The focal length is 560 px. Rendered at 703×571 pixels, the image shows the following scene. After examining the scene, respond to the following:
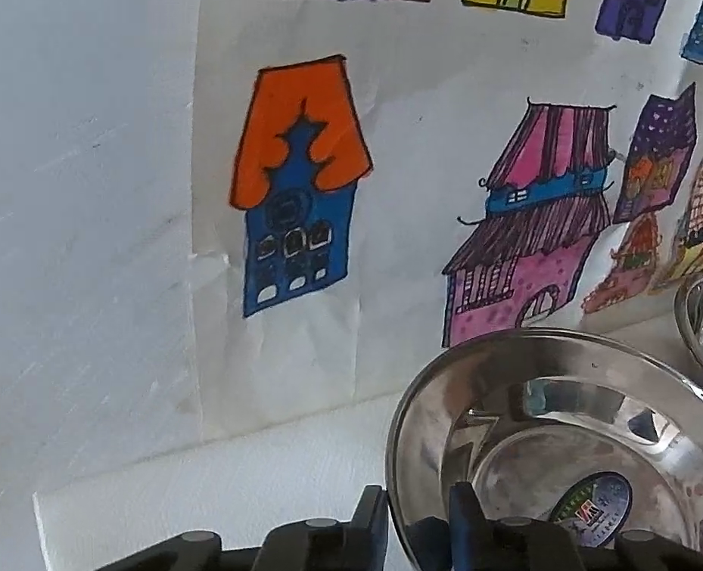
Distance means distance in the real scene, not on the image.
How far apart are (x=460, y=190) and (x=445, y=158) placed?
0.015 meters

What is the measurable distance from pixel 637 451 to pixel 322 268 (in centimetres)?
14.3

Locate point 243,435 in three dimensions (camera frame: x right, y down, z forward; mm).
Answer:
(-42, 55, 206)

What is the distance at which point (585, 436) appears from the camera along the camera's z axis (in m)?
0.205

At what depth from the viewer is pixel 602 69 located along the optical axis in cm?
18.6

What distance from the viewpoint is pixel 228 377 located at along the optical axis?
19.4cm

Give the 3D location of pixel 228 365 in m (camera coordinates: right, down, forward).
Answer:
(-0.043, 0.027, 0.192)

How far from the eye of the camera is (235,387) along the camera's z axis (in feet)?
0.646

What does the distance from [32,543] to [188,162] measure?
164mm

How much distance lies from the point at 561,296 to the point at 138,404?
0.191 m

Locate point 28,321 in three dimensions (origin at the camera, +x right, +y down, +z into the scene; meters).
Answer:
(-0.096, 0.007, 0.148)

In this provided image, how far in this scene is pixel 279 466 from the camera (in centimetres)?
19.7

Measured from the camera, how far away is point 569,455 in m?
0.200

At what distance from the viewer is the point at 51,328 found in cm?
15.3

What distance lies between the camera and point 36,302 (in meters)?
0.147

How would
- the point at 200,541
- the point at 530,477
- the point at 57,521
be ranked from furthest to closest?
the point at 530,477, the point at 57,521, the point at 200,541

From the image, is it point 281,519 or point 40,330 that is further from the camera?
point 281,519

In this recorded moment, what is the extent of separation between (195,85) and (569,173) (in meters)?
0.145

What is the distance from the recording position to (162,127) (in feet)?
0.455

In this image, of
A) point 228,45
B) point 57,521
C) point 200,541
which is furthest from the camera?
point 57,521

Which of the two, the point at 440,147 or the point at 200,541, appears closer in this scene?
the point at 200,541

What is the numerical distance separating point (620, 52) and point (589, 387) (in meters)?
0.135

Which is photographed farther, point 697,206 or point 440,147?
point 697,206
